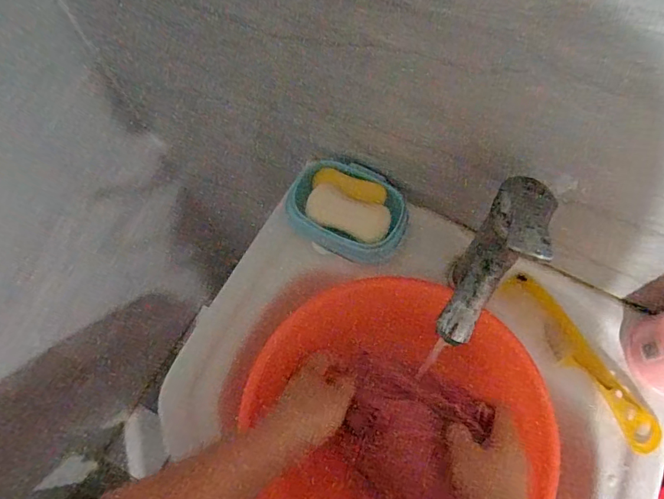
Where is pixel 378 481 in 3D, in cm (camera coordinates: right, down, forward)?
(4.1, 20.4, 41.0)

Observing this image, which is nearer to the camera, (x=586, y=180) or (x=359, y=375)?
(x=586, y=180)

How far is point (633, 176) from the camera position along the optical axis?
0.346 m

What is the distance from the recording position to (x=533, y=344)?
49.0 centimetres

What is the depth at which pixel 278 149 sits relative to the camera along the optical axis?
511 millimetres

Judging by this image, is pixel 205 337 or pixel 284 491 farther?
pixel 205 337

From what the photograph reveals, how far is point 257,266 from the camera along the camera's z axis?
518 millimetres

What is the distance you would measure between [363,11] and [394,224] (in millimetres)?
215

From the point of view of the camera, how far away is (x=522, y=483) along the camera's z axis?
0.403 metres

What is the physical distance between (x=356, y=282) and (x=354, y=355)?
0.244 feet

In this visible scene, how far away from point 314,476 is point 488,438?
0.533ft

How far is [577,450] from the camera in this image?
450mm

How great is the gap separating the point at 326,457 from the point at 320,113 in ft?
1.134

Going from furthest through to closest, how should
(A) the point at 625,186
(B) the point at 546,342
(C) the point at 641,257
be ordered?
(B) the point at 546,342
(C) the point at 641,257
(A) the point at 625,186

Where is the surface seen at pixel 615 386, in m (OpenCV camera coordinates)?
(0.285, 0.137, 0.451)

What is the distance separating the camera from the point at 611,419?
0.445 metres

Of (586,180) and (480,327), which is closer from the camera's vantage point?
(586,180)

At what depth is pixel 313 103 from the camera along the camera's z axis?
507mm

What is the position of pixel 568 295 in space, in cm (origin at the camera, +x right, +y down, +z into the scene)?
(25.7, 5.0, 49.3)

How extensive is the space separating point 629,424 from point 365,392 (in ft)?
0.850

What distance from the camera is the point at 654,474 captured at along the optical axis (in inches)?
16.57

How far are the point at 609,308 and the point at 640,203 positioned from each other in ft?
0.528

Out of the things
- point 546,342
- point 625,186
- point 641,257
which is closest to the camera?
point 625,186
